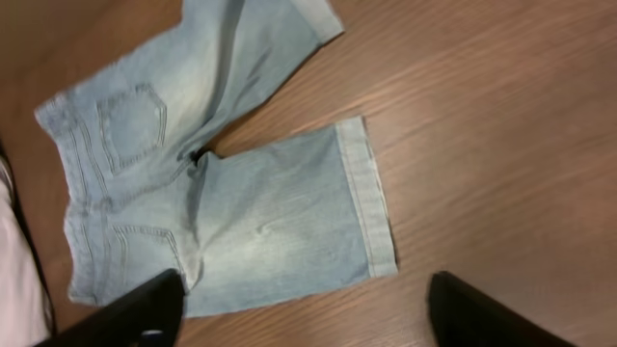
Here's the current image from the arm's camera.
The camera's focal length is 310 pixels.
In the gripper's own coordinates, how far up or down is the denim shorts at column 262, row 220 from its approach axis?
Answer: down by 172 mm
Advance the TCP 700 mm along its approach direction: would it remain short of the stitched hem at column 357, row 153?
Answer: no
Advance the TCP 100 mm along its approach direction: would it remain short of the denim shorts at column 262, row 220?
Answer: yes
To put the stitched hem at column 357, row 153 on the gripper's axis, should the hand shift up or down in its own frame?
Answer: down
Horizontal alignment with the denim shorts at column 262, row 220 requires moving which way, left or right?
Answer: left
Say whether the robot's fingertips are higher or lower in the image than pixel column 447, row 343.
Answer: higher
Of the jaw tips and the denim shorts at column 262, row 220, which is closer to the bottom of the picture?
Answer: the jaw tips
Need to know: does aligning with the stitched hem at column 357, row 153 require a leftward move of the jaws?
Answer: no
